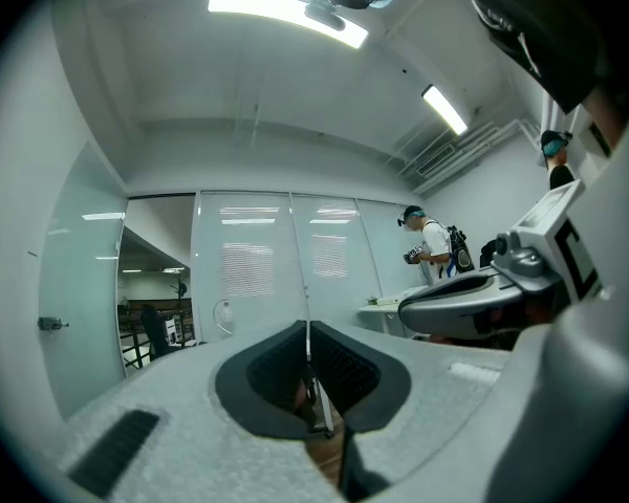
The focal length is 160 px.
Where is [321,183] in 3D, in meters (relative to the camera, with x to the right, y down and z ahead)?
(0.098, -0.926, 2.055)

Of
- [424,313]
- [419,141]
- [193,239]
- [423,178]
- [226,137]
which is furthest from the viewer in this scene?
[423,178]

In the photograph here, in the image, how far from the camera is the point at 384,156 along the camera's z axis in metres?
2.729

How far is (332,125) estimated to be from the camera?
74.27 inches

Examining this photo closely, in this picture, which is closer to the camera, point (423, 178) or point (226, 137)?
point (226, 137)

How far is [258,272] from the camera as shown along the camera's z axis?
1.479 m

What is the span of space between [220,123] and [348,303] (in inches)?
110.23

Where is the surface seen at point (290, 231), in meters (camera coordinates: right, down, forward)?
(-0.261, -0.227, 1.724)

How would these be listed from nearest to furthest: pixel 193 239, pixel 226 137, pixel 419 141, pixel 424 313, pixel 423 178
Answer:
1. pixel 424 313
2. pixel 193 239
3. pixel 226 137
4. pixel 419 141
5. pixel 423 178

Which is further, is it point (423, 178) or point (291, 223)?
point (423, 178)

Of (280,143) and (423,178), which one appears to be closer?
(280,143)

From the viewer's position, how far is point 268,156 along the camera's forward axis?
1.828 metres

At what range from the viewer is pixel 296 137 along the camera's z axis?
2.094 meters

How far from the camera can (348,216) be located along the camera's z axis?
6.914ft

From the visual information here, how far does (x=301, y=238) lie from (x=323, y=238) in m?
0.275

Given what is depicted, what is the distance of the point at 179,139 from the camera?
53.24 inches

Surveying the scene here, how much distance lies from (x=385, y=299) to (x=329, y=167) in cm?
198.5

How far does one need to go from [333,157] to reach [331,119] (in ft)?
1.957

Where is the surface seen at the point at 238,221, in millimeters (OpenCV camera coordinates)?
(-785, -307, 1516)

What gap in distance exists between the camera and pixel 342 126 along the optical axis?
192.1 cm

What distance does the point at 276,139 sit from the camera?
194.2 centimetres

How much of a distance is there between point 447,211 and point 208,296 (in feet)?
13.267

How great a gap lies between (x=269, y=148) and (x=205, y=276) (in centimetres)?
179.0
